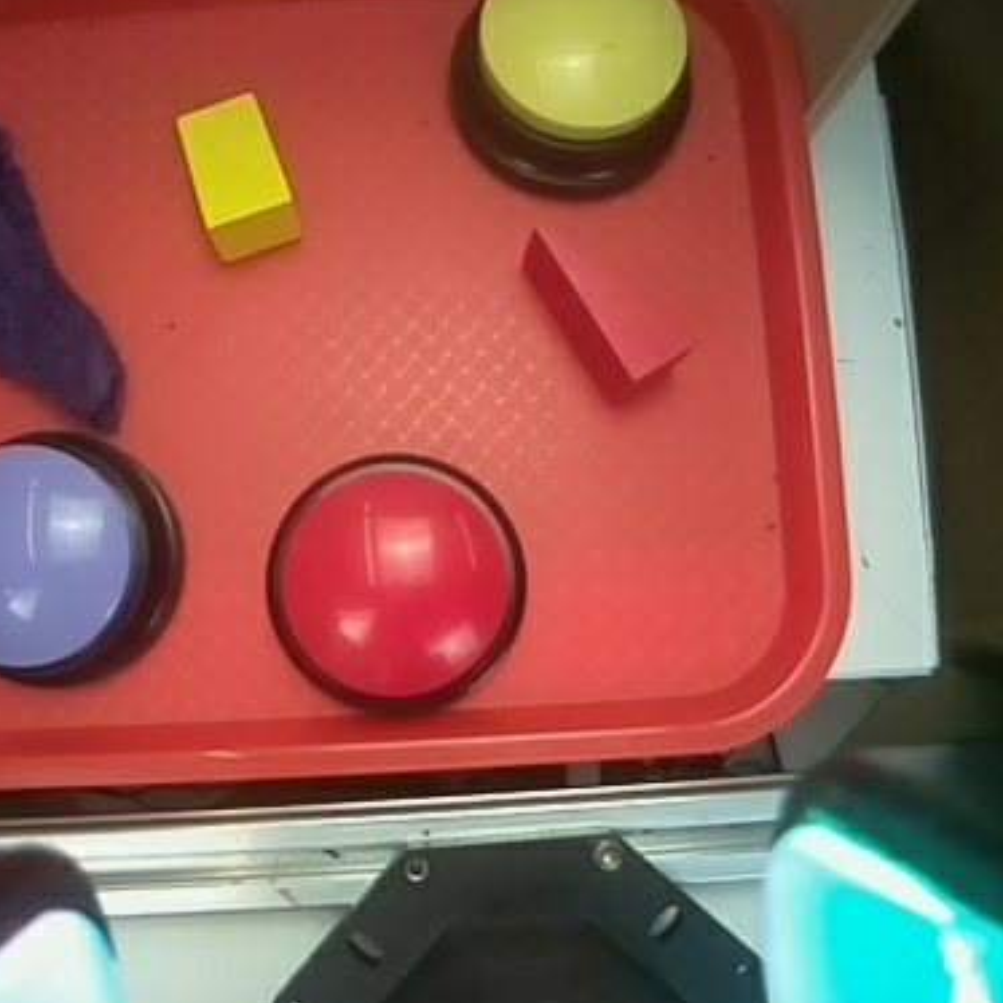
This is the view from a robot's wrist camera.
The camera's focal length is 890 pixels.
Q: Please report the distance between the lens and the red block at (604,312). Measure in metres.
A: The depth is 0.295 metres.
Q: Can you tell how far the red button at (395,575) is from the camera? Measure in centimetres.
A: Around 27.9 centimetres.
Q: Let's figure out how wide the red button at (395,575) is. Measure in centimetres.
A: It measures about 8.5 centimetres.
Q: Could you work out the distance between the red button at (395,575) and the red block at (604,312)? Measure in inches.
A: It comes to 4.5 inches.
